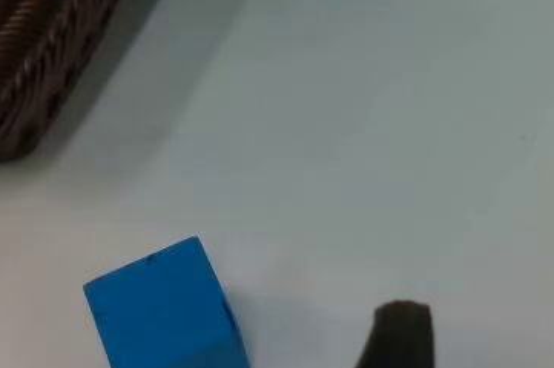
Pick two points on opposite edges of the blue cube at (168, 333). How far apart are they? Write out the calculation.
Real size ≈ 4.9 cm
Edges: (110, 359), (229, 307)
Size in pixels = √((229 - 110)² + (359 - 307)²) = 130 px
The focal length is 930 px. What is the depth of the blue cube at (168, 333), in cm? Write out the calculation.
Distance from the camera = focal length × real size / size in pixels = 930 × 4.9 / 130 = 35.1 cm
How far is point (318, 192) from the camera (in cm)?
46.8
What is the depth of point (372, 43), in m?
0.533
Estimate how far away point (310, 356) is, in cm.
41.2
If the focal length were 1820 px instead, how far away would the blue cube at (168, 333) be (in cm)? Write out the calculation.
Distance from the camera = focal length × real size / size in pixels = 1820 × 4.9 / 130 = 68.6 cm
